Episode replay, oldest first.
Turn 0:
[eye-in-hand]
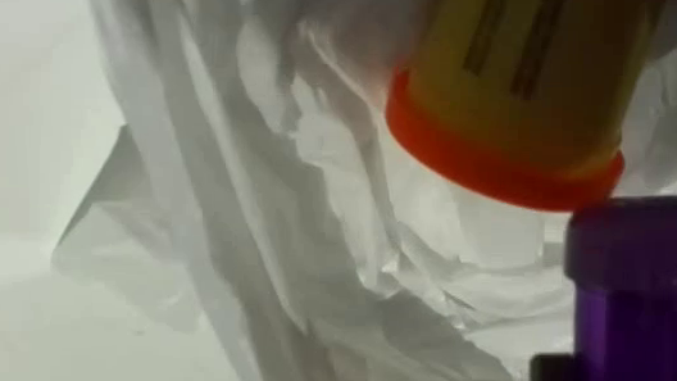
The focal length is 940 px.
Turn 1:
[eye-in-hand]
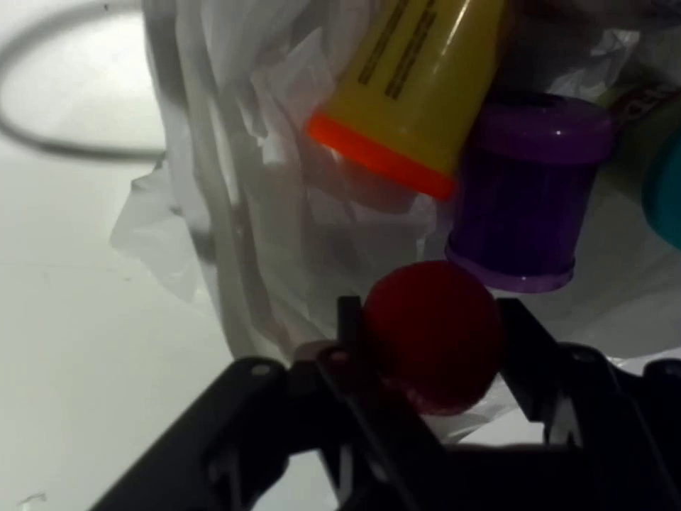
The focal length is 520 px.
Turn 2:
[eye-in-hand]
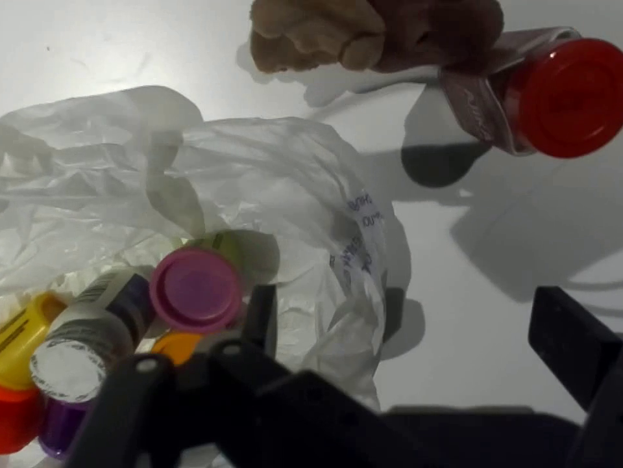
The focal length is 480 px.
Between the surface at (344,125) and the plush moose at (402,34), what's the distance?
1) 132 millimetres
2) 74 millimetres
2

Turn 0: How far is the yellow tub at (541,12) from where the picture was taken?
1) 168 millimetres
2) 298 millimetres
1

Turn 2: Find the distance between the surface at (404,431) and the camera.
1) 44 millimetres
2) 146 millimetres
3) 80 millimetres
3

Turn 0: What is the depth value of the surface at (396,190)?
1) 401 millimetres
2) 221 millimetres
2

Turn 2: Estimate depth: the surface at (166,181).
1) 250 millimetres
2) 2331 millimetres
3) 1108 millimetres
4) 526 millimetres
1

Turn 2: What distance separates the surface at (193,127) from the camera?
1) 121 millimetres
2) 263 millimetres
2

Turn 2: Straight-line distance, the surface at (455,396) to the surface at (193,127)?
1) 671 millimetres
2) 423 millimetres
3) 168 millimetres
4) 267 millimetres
4

